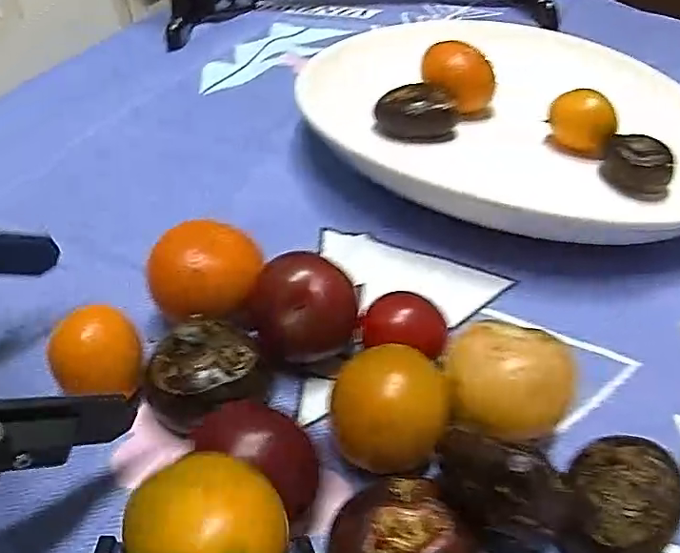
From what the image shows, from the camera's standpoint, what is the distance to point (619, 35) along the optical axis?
52.1cm

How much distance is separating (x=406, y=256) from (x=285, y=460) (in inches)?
5.15

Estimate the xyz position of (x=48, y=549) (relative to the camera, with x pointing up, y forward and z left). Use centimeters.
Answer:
(-8.3, 15.1, 8.9)

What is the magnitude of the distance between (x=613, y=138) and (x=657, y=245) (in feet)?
0.20

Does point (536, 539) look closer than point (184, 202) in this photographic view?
Yes

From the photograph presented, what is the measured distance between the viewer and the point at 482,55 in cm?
32.5

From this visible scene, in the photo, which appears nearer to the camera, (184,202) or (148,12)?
(184,202)

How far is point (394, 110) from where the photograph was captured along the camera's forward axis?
1.020 feet

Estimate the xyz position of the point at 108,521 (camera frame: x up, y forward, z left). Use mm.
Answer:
(-75, 159, 71)

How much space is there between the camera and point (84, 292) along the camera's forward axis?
0.25 m

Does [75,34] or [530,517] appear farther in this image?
[75,34]

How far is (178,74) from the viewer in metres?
0.47

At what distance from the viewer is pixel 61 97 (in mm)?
474

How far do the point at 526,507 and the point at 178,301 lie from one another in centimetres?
13.6

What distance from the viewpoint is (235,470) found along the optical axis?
0.376ft

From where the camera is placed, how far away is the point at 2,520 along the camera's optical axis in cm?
15.8

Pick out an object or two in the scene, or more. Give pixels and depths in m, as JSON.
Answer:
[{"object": "yellow-orange fruit", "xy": [206, 534], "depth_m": 0.101}]

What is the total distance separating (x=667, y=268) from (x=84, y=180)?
1.066 ft
